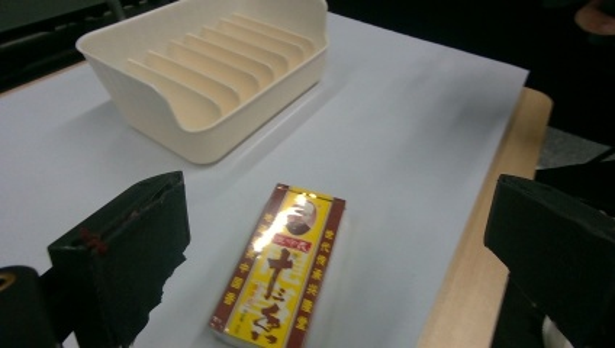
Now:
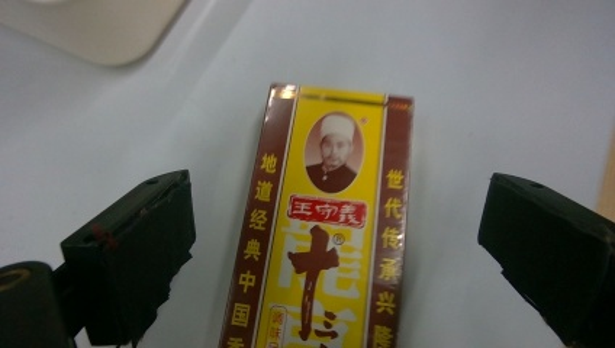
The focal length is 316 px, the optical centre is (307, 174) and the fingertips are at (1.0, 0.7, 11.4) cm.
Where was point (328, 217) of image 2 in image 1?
[292, 245]
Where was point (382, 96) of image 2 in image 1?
[331, 197]
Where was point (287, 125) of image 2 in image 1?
[280, 202]
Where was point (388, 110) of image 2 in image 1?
[332, 203]
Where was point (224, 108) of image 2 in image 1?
[249, 194]
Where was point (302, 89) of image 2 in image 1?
[291, 187]
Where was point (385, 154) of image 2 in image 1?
[326, 222]
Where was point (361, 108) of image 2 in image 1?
[320, 200]
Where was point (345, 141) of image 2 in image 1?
[308, 213]
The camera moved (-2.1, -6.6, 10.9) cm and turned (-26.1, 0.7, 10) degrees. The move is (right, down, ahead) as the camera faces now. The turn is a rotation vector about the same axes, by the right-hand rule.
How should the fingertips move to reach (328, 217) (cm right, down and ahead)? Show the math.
Same point in image 1: (292, 245)
Lens distortion: small
With the camera's turn undone = (292, 245) rotated by (26.1, -0.7, -10) degrees = (288, 101)
Disparity in y = 101 - 217 = -116 px
Pixels from centre = 101 - 174 = -73 px
Depth = (focal length · move down - pixels from centre · move ahead) / disparity = (316 · (-6.6) - (-73) · 10.9) / (-116) = (-2085.6 - (-795.7)) / (-116) = -1289.9 / (-116) = 11.1 cm
Right of the camera = (x - centre x) · depth / focal length = (328 - 307) · 11.1 / 316 = 0.7 cm
Down from the camera = (y - centre y) · depth / focal length = (217 - 174) · 11.1 / 316 = 1.5 cm
From the fingertips = (right, down, depth) - fingertips = (0.7, 1.5, 11.1) - (1.0, 0.7, 11.4) = (-0.3, 0.8, -0.3) cm
If I closed now, would that point be between the fingertips? yes
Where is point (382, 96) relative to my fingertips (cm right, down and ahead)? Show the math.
Same point in image 1: (331, 197)
Lens distortion: small
With the camera's turn undone = (331, 197) rotated by (26.1, -0.7, -10) degrees = (319, 43)
Disparity in x = 319 - 382 = -63 px
Pixels from centre = 319 - 307 = 12 px
Depth = (focal length · move right - pixels from centre · move ahead) / disparity = (316 · (-2.1) - 12 · 10.9) / (-63) = (-663.6 - 130.8) / (-63) = -794.4 / (-63) = 12.6 cm
Right of the camera = (x - centre x) · depth / focal length = (382 - 307) · 12.6 / 316 = 3.0 cm
Down from the camera = (y - centre y) · depth / focal length = (96 - 174) · 12.6 / 316 = -3.1 cm
From the fingertips = (right, down, depth) - fingertips = (3.0, -3.1, 12.6) - (1.0, 0.7, 11.4) = (2.0, -3.8, 1.2) cm
If I closed now, would that point be between the fingertips? no
